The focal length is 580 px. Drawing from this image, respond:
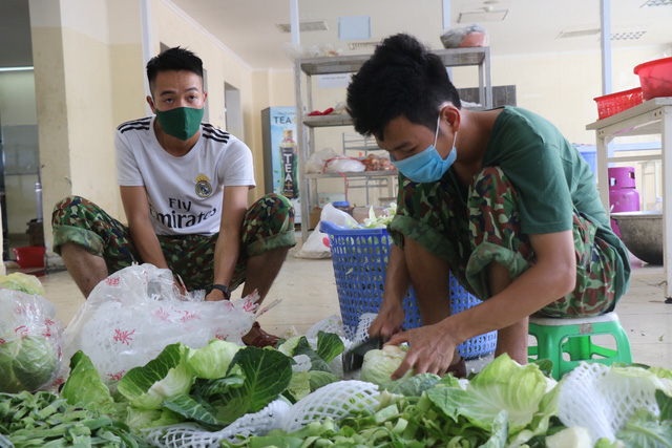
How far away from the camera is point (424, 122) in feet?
4.36

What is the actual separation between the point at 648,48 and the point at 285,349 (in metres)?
12.4

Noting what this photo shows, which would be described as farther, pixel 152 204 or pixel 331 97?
pixel 331 97

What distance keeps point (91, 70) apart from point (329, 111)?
2579mm

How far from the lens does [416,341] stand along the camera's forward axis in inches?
46.6

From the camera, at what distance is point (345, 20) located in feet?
18.3

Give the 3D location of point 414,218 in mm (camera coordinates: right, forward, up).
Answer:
(218, 1612, 15)

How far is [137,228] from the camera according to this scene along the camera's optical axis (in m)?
2.08

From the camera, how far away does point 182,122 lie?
6.96 feet

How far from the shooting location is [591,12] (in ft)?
30.1

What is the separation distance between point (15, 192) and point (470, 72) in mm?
9046

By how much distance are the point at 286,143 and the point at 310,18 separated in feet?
10.9

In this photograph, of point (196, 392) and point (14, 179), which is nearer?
point (196, 392)

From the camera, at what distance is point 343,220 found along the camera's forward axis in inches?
189

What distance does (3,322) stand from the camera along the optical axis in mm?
1408

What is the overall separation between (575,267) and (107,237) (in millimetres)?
1570

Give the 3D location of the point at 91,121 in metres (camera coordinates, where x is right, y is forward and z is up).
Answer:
(-2.55, 6.04, 1.07)

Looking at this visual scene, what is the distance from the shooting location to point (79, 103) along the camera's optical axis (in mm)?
5797

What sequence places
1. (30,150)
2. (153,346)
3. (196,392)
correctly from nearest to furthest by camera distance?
(196,392) → (153,346) → (30,150)

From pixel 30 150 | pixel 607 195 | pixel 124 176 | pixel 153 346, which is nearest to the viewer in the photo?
pixel 153 346

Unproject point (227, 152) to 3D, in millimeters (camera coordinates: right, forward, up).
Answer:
(-421, 2242, 276)

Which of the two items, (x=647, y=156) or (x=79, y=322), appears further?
(x=647, y=156)

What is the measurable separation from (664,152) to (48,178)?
5.18 m
